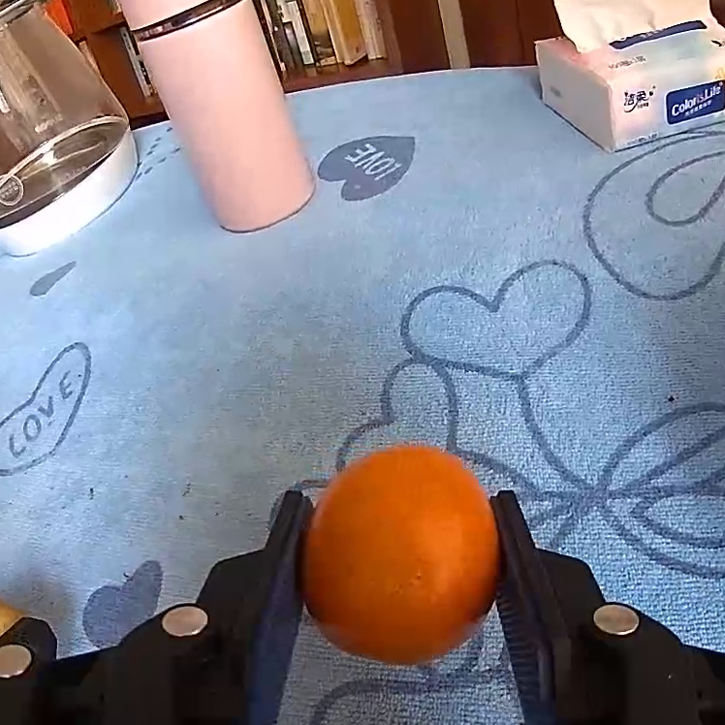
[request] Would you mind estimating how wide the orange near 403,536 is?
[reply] Best guess: 3 centimetres.
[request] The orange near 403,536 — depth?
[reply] Looks like 9 centimetres.
